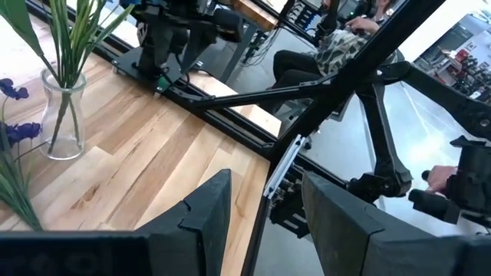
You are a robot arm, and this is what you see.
Q1. Distance the end effector must still advance to come level with the vase located at [62, 123]? I need it in cm. A rough figure will do. Write numbers in words.
A1. Twenty-three centimetres.

Q2. Should the TCP slide left or right to align with the vase located at [62, 123]?
A2. Left.

